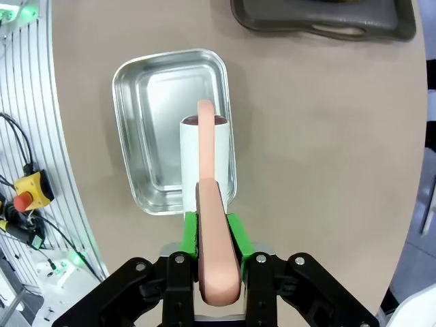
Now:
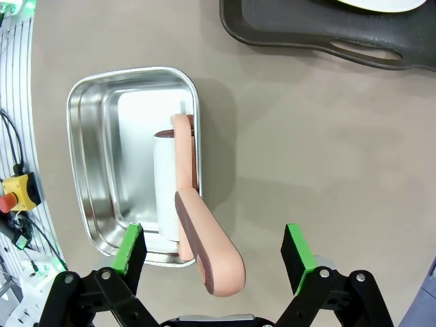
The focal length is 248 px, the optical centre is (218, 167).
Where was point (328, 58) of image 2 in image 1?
[310, 37]
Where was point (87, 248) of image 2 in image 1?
[120, 221]
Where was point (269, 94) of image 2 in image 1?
[270, 67]
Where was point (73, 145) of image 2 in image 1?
[119, 118]
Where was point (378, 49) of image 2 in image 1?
[346, 27]
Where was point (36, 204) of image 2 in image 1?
[50, 200]
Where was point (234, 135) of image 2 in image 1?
[247, 100]
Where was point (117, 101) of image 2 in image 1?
[147, 82]
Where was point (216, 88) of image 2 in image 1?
[229, 65]
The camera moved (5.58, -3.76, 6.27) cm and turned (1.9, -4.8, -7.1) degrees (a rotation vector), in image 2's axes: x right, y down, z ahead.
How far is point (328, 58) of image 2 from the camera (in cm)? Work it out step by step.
Match in image 1: (310, 37)
Lens distortion: too large to triangulate
Depth ~ 21.3 cm
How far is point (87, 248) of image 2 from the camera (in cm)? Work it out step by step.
Match in image 1: (120, 221)
Lens distortion: too large to triangulate
Depth ~ 30.9 cm
